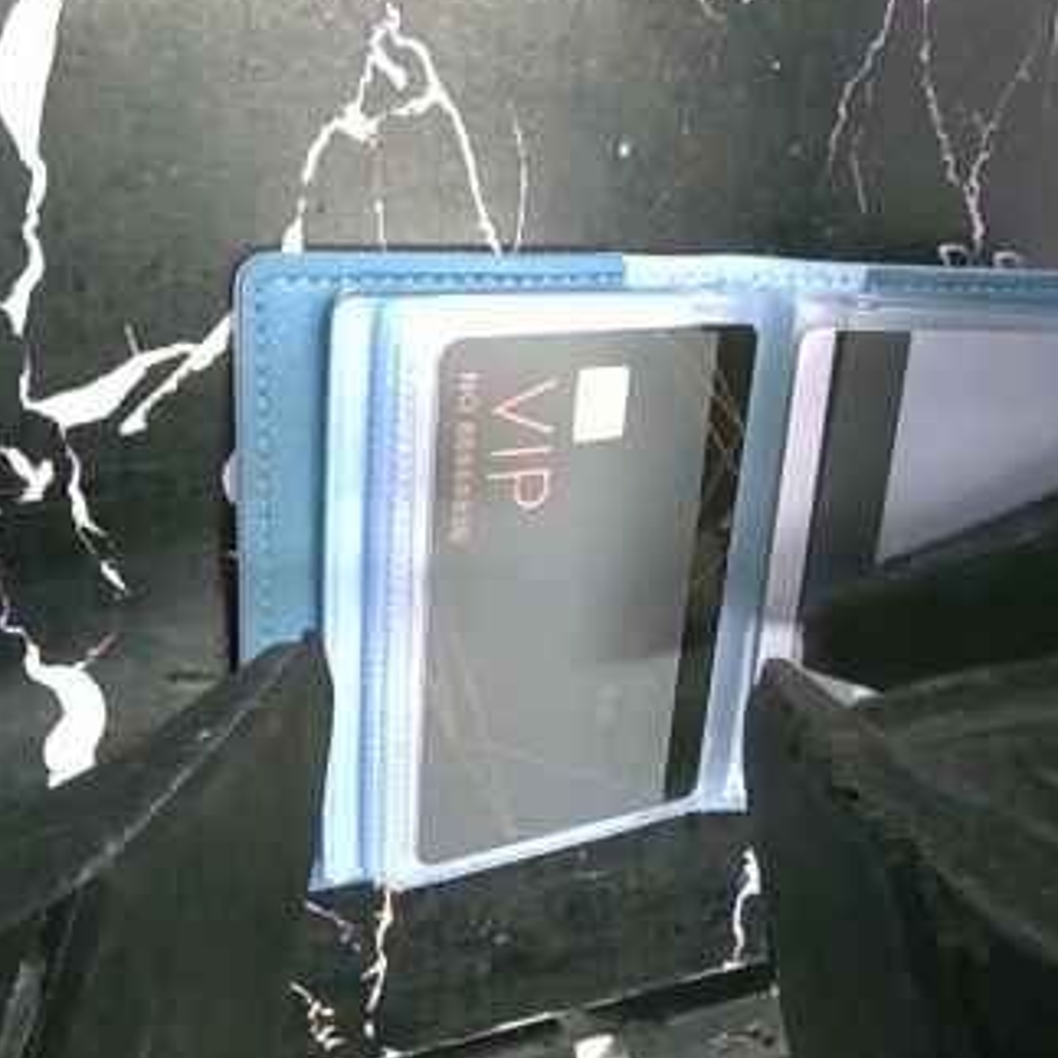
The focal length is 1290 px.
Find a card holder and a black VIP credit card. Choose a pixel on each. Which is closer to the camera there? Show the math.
Card holder: at (915, 401), depth: about 21.3 cm
Black VIP credit card: at (587, 450), depth: about 19.2 cm
Depths: 19.2 < 21.3
Closer: black VIP credit card
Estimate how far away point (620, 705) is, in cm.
21.2
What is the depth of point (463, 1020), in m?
0.24
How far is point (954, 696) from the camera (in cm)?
17.3
